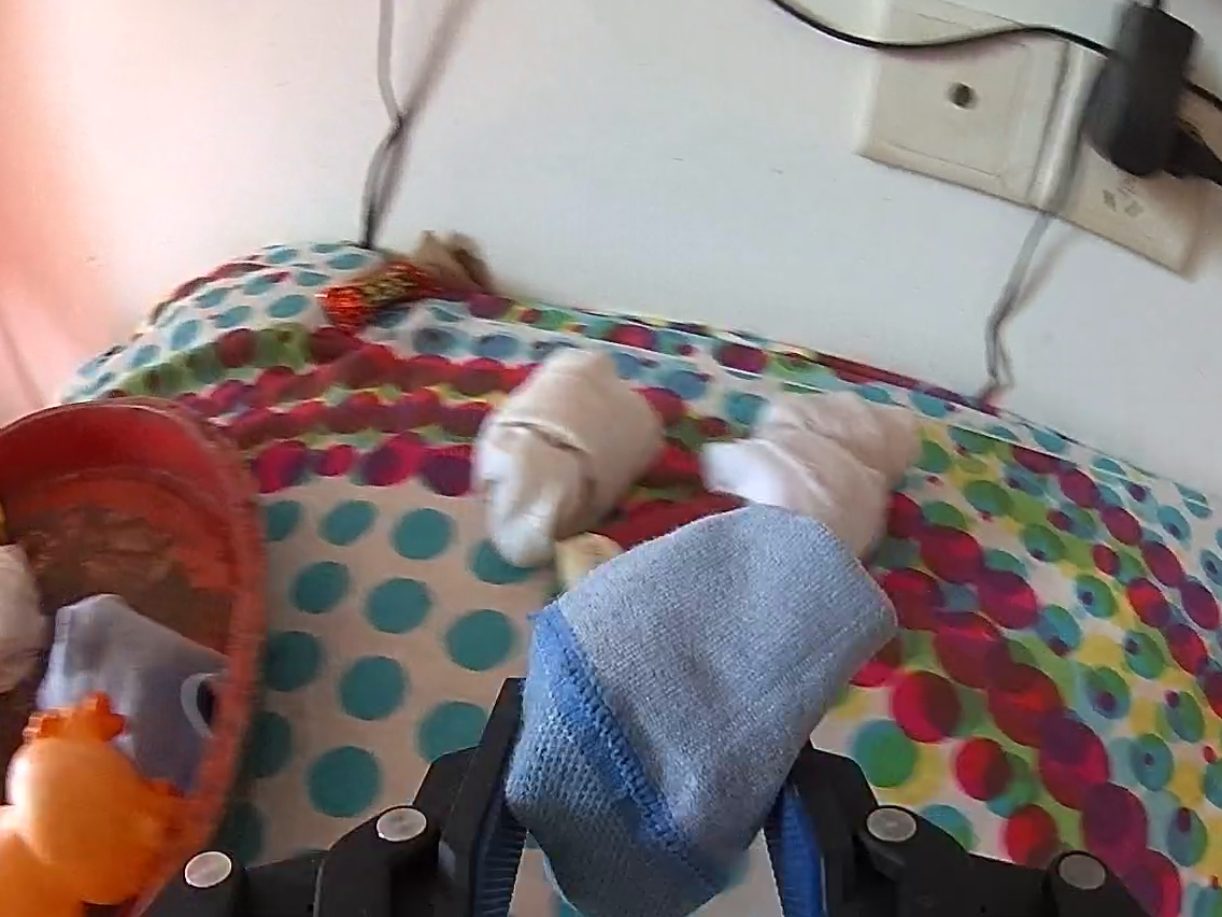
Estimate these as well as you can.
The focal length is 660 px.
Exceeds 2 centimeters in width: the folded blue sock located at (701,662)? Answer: yes
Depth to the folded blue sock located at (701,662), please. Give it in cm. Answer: roughly 8.5 centimeters
